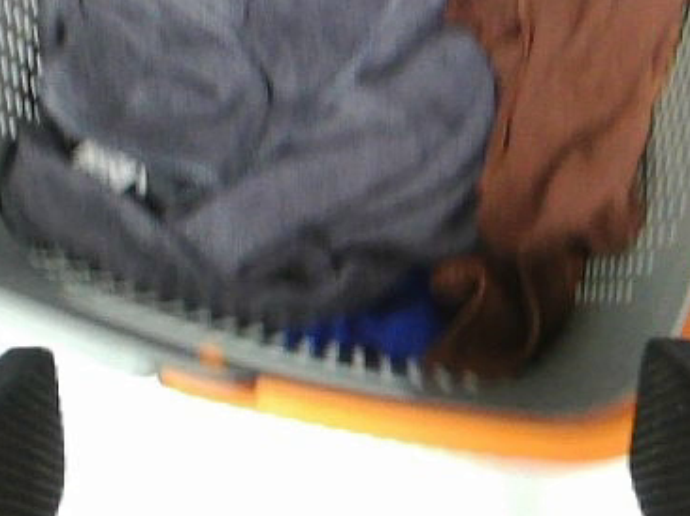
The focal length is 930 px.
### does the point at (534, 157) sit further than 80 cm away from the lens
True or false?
False.

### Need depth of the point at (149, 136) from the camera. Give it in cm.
37.8 cm.

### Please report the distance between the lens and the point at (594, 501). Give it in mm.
430 mm.

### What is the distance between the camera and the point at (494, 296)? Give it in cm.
36.2 cm.

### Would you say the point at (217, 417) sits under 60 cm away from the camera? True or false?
True.

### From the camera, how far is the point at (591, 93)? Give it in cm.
37.2 cm.

